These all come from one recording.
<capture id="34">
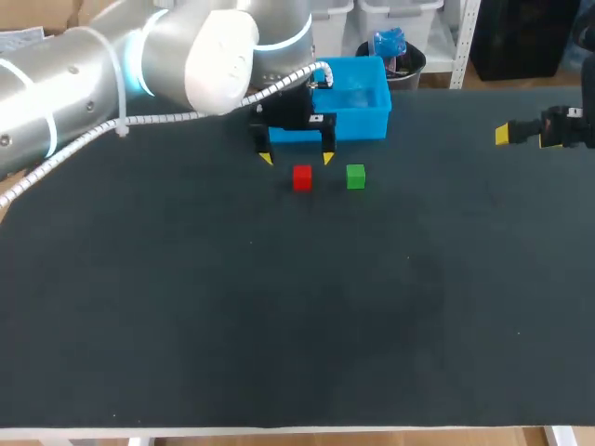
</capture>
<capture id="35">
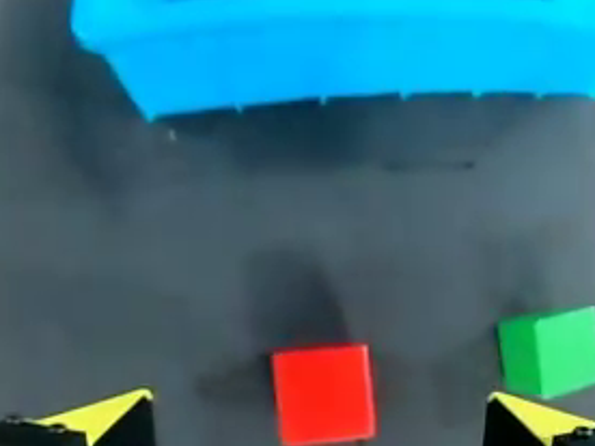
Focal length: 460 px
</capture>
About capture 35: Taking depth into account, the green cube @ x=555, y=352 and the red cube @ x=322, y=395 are 8.3 cm apart.
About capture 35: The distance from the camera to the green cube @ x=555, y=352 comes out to 14.2 cm.
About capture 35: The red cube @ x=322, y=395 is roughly 3.2 cm across.
